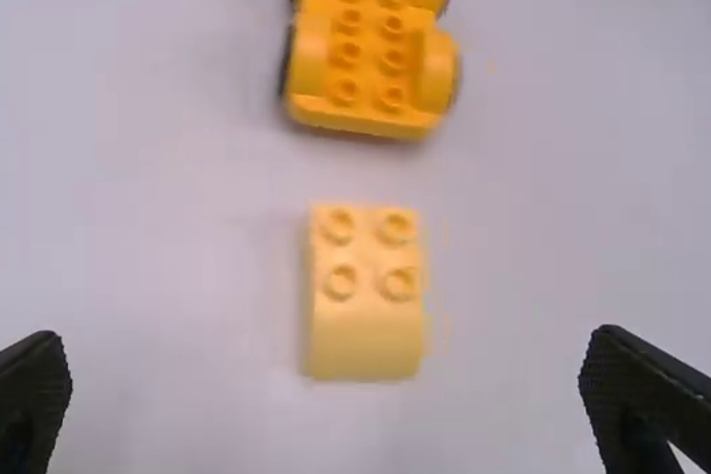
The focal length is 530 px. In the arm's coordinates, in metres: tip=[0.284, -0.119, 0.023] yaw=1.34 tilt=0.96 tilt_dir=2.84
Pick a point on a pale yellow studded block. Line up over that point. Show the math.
Pale yellow studded block: at (365, 294)
Spot straight below the gripper: (308, 395)
Error right in the picture: about 0.014 m
Error up in the picture: about 0.023 m
Picture right, in the arm's axes = (cos(yaw), sin(yaw)) = (cos(1.34), sin(1.34)) = (0.229, 0.973)
Picture up, in the arm's axes = (-sin(yaw), cos(yaw)) = (-0.973, 0.229)
Move = error right * picture right + error up * picture up = 0.014 * (0.229, 0.973) + 0.023 * (-0.973, 0.229) = (-0.019, 0.019) m
Target = tip + move = (0.284, -0.119) + (-0.019, 0.019) = (0.265, -0.100) m
Length of the move = sqrt((-0.019)^2 + 0.019^2) = 0.027 m
Lined up already (within 0.02 m)? 0.027 >= 0.02, so no
